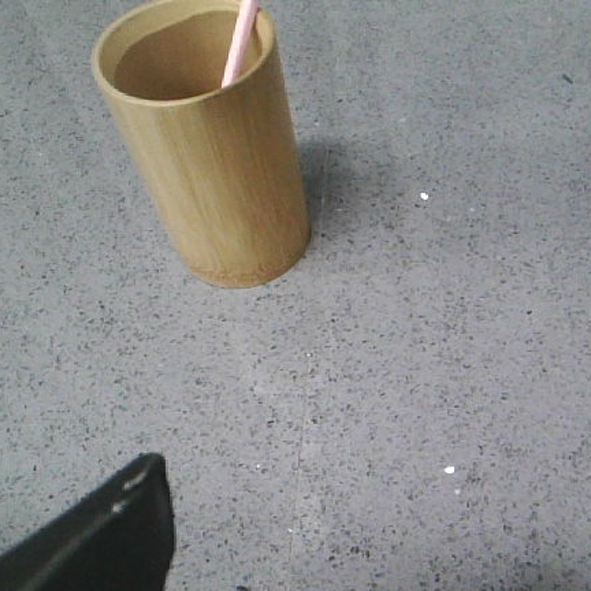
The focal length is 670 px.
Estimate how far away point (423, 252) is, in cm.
39.8
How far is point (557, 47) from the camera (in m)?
0.508
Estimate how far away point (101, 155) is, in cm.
45.2
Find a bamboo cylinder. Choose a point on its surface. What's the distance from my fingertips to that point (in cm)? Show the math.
Where the fingertips would meet: pixel (401, 497), depth ≈ 11.7 cm
Bamboo cylinder: pixel (214, 151), depth ≈ 29.9 cm
Ahead = object depth − fingertip depth = 29.9 − 11.7 = 18.2 cm
Right of the fingertips ≈ -7.8 cm
Down from the fingertips ≈ -10.3 cm
Straight-line distance = √(ahead² + right² + down²) = √(18.2² + (-7.8)² + (-10.3)²) = 22.3 cm
